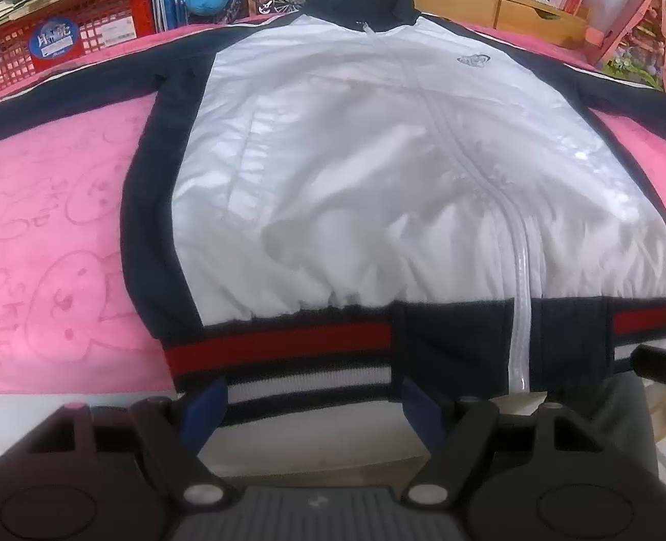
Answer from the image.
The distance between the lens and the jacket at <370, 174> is 8.8 in.
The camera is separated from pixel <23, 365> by 6.2 in.
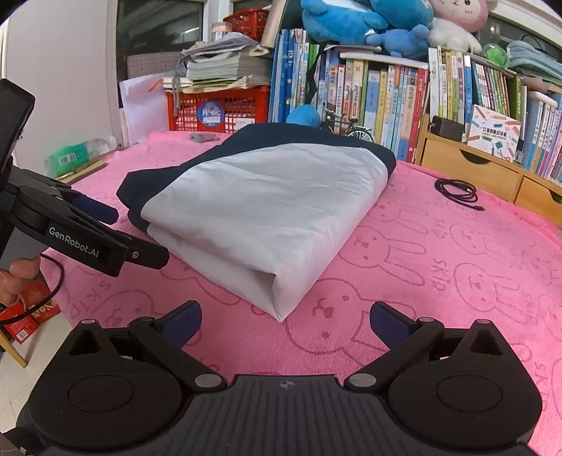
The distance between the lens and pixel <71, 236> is 4.2 in.
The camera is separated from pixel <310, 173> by 11.1 in.
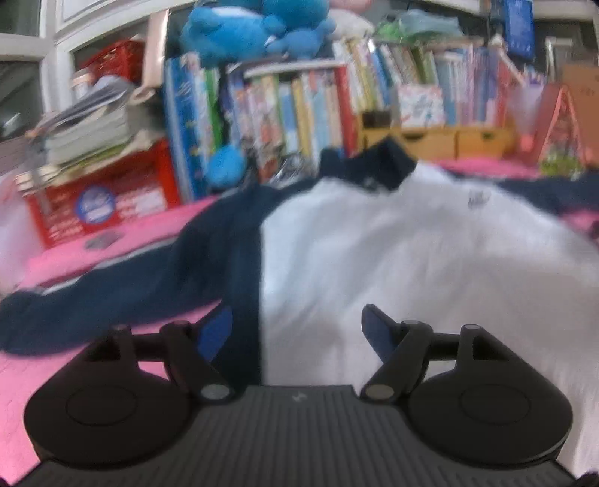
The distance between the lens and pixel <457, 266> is 8.6 in.
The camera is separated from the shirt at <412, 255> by 9.5 in.
